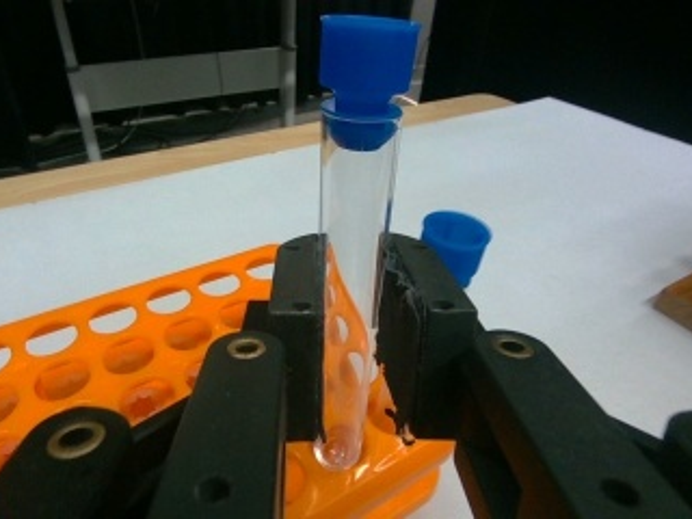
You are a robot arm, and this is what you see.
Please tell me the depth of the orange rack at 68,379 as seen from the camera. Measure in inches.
6.1 inches
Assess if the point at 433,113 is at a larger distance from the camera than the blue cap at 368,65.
Yes
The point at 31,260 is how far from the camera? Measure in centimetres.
27.3 centimetres
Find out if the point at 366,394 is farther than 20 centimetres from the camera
No
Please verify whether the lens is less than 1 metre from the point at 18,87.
No
